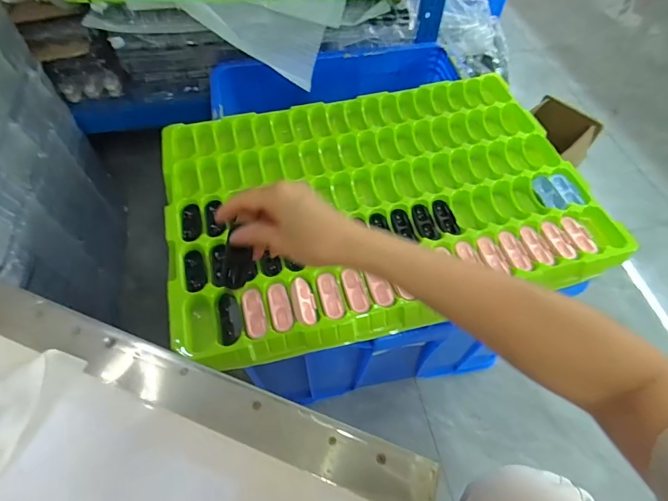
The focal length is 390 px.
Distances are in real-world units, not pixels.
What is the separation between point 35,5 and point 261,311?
71.6 cm

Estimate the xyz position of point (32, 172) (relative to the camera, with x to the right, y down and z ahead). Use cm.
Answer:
(-49.7, -12.9, 64.3)

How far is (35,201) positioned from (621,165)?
1448mm

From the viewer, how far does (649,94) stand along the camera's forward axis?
1226 millimetres

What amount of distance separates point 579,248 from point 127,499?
54.9cm

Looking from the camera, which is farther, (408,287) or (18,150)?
(18,150)

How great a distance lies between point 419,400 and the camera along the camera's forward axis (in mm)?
762

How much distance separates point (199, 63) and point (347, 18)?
1.052 feet

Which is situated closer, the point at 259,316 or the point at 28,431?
the point at 28,431

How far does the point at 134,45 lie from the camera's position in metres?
0.75

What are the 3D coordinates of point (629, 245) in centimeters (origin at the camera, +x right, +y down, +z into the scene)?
(37.8, -0.6, 49.9)

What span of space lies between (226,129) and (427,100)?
0.35 m

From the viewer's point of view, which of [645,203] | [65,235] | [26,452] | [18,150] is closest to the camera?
[26,452]

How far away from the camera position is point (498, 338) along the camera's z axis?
0.29m

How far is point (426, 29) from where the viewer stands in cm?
80.8

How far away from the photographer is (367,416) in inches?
30.38

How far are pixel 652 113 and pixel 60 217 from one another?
161.2 centimetres

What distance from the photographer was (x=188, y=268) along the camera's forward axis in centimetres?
50.3

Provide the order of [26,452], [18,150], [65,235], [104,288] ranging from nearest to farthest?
1. [26,452]
2. [18,150]
3. [65,235]
4. [104,288]

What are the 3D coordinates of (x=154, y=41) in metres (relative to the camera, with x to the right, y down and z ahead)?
(-0.336, -0.392, 0.730)

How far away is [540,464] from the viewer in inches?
28.16

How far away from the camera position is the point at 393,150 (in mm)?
636

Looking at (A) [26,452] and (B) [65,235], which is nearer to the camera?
(A) [26,452]
